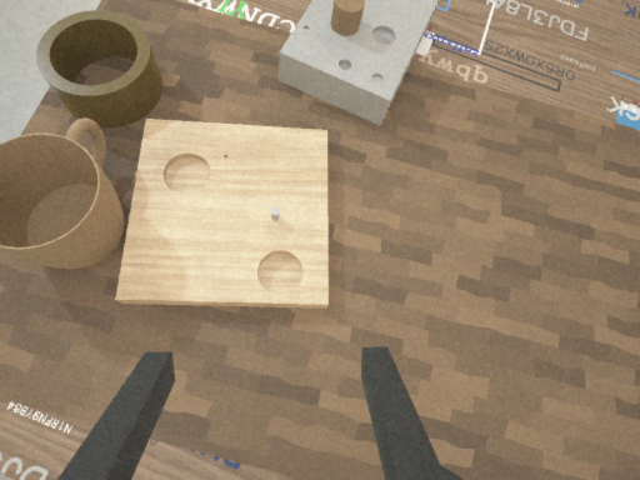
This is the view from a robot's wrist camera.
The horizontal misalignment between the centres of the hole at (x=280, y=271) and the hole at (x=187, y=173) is 5 inches.
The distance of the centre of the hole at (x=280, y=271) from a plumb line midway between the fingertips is 4 inches.
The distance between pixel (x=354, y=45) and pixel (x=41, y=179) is 12 inches.
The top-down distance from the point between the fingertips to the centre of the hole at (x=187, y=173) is 8 inches.
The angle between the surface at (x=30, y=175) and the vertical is 5°.
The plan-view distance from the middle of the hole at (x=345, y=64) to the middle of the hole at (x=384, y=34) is 2 inches.
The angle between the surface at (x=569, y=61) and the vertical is 90°.
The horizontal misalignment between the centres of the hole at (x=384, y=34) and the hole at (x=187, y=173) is 10 inches.
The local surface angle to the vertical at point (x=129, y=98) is 0°.
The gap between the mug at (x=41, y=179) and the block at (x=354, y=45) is 7 inches.
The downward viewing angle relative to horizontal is 70°.
